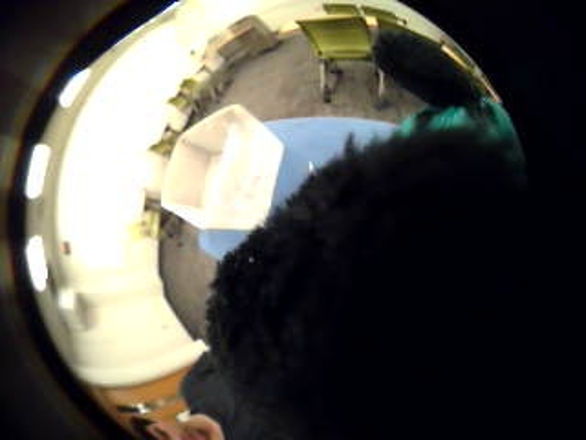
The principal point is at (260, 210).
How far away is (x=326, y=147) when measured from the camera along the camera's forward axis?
0.280m

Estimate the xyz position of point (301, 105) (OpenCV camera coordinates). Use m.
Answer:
(0.415, -1.076, 1.203)

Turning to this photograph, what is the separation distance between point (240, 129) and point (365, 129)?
26.3 centimetres

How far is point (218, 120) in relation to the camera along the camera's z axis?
0.284 metres

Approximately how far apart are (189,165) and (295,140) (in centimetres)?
37.3

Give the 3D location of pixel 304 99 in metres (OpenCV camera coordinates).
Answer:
(0.459, -1.148, 1.188)

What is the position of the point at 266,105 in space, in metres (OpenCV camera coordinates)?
(0.072, -1.277, 1.467)

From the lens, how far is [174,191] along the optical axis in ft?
1.471

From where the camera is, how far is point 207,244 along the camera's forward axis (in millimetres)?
473

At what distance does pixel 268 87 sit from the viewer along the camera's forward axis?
1.511 m

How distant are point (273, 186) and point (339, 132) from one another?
198 millimetres

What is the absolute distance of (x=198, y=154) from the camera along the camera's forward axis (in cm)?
48.3

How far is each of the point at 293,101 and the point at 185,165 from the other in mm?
1431

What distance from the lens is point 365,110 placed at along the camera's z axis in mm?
854

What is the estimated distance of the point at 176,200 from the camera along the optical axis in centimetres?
45.7

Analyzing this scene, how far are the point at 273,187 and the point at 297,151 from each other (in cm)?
10.6

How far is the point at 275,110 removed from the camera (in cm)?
137.6
